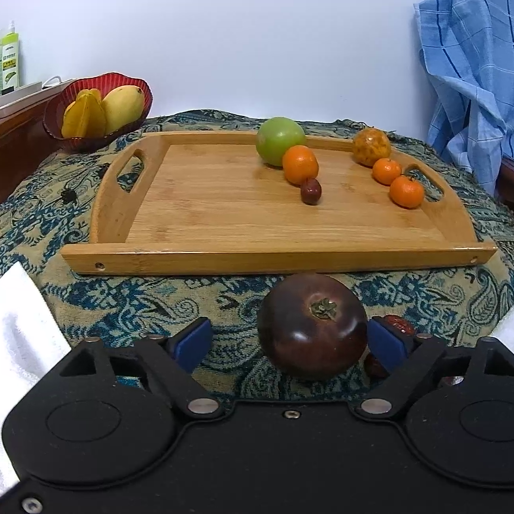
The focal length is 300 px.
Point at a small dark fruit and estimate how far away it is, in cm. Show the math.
Position in the image: (311, 188)
Edges: (310, 178), (310, 204)
Apparent span = 204 - 178 = 26 px
Physical span: about 2.6 cm
Distance = focal length * physical span / apparent span = 300 * 2.6 / 26 = 30.0 cm
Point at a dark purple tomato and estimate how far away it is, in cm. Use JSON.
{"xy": [311, 320], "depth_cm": 13.6}
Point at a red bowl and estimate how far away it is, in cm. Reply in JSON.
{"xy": [105, 82], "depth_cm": 46.2}
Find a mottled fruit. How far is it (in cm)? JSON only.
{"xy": [371, 145], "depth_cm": 36.2}
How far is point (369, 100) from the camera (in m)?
0.723
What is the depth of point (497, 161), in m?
0.576
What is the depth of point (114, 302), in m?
0.179
